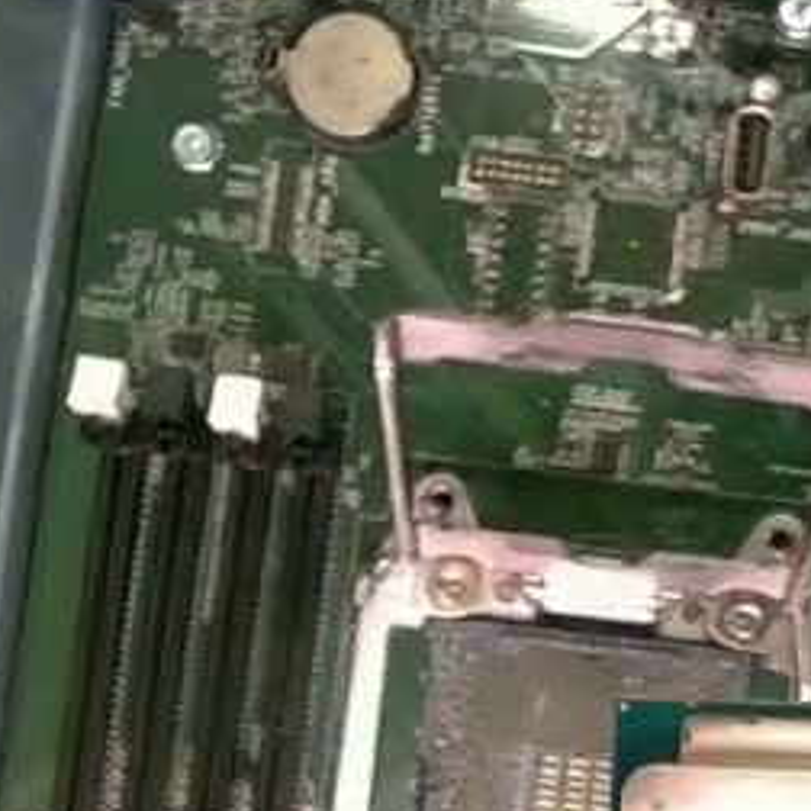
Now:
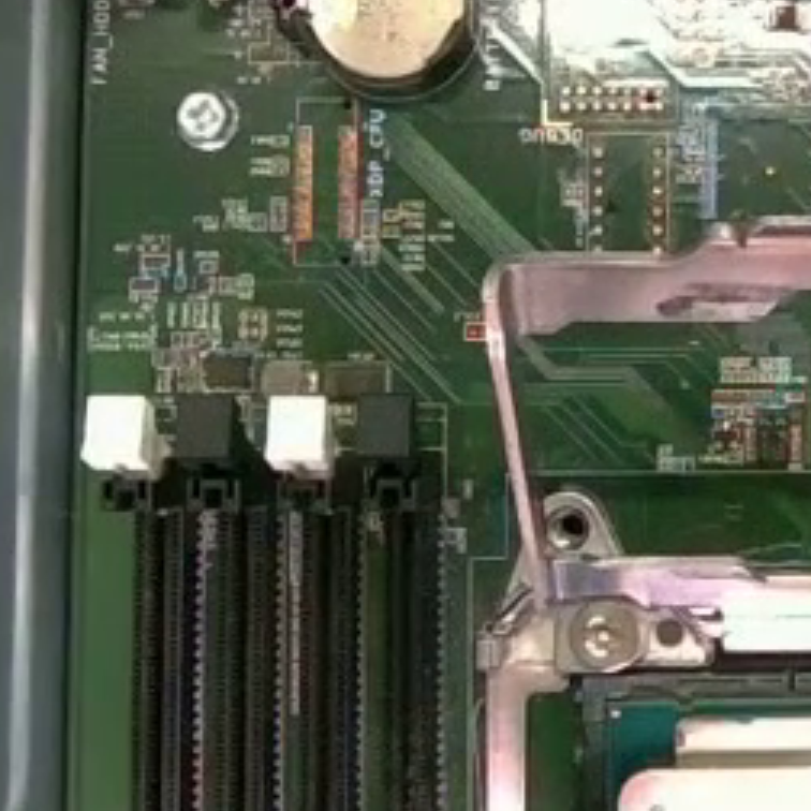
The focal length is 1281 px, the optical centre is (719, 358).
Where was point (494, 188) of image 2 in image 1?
[415, 229]
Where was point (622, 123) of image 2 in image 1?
[522, 192]
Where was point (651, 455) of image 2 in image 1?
[510, 453]
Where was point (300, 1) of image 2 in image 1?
[281, 65]
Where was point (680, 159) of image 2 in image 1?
[563, 226]
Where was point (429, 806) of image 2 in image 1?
[301, 703]
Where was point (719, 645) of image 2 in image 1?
[541, 606]
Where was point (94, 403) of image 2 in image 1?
[81, 362]
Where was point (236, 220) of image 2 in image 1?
[209, 228]
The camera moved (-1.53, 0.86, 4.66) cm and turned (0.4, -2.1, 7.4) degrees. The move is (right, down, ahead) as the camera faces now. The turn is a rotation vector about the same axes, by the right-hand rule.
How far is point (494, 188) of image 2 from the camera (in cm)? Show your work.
Same point in image 1: (415, 229)
Lens distortion: small
Corrected for the turn = (415, 229) rotated by (-0.4, 2.1, -7.4) degrees = (451, 276)
Shift in y = 276 - 188 = 88 px
Pixels from centre = 276 - 358 = -82 px
Depth = (focal length × move down - pixels from centre × move ahead) / shift = (1281 × 0.86 - (-82) × 4.66) / 88 = (1101.66 - (-382.12)) / 88 = 1483.78 / 88 = 16.9 cm
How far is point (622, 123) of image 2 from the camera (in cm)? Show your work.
Same point in image 1: (522, 192)
Lens distortion: small
Corrected for the turn = (522, 192) rotated by (-0.4, 2.1, -7.4) degrees = (551, 225)
Shift in y = 225 - 123 = 102 px
Pixels from centre = 225 - 358 = -133 px
Depth = (focal length × move down - pixels from centre × move ahead) / shift = (1281 × 0.86 - (-133) × 4.66) / 102 = (1101.66 - (-619.78)) / 102 = 1721.44 / 102 = 16.9 cm
